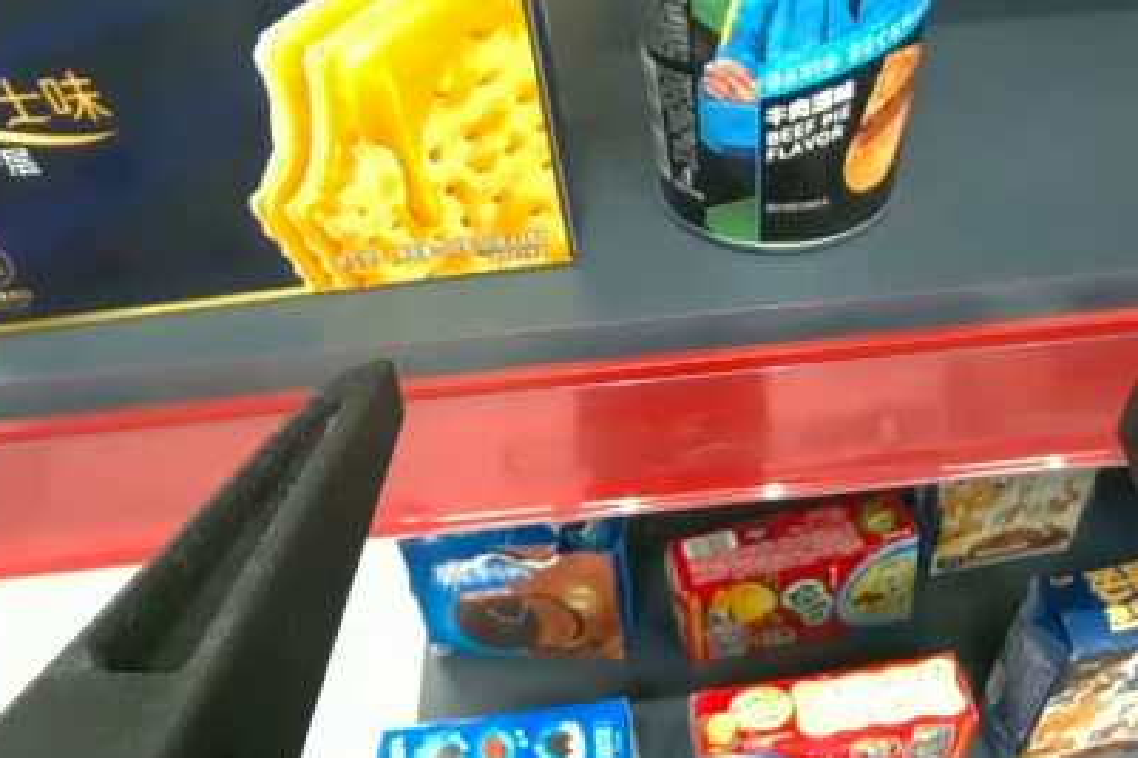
how long the red can at <784, 580> in real life
Roughly is fine.
Answer:
0.16 metres.
